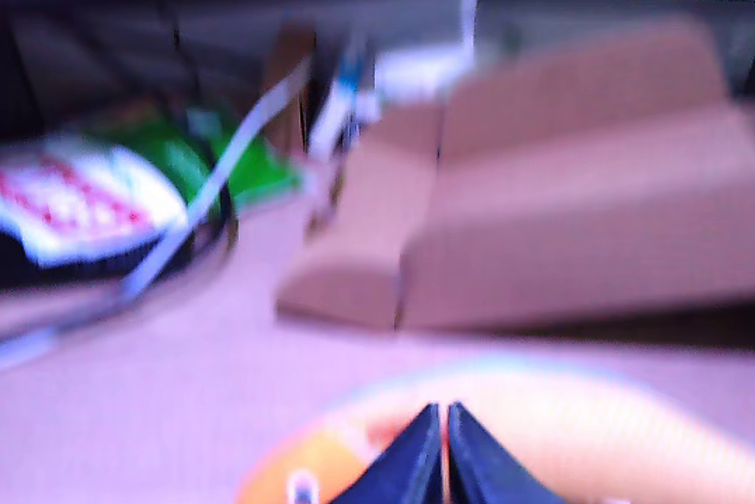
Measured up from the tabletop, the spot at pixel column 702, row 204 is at four inches.
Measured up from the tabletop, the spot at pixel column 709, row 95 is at three inches.
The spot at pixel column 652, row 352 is zero inches above the tabletop.
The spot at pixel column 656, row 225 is three inches above the tabletop.
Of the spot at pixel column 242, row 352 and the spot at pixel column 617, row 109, the spot at pixel column 242, row 352 is lower.
